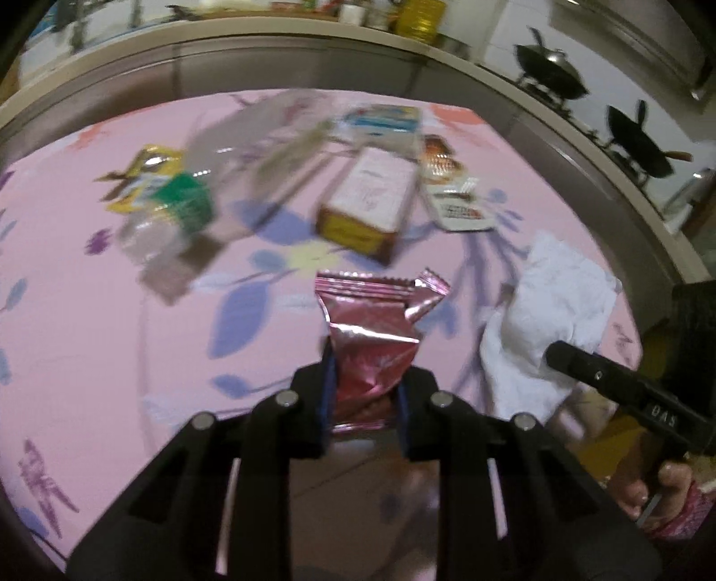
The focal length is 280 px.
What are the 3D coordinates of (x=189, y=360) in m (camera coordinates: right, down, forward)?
(-0.093, 0.041, 0.124)

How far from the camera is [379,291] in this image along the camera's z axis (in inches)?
4.28

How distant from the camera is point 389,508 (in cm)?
11.2

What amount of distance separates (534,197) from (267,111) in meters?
0.376

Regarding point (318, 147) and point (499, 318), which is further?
point (318, 147)

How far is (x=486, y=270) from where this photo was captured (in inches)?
8.69

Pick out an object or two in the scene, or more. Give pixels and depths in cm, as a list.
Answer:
- pink wrapper [374, 331]: 10.2 cm

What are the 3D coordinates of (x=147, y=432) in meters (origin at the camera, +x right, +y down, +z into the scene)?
(-0.111, 0.077, 0.095)

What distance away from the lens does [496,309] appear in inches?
7.88

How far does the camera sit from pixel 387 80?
708 millimetres

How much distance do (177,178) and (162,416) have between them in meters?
0.129

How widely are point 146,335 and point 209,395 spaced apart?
5.3 centimetres

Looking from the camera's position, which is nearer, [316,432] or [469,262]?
[316,432]

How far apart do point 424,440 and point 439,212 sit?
0.690 feet

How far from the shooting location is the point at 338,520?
4.01 inches

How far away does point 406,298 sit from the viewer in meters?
0.108

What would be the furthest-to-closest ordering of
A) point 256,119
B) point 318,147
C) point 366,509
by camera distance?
point 318,147 → point 256,119 → point 366,509

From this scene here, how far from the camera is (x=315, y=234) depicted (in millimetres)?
190
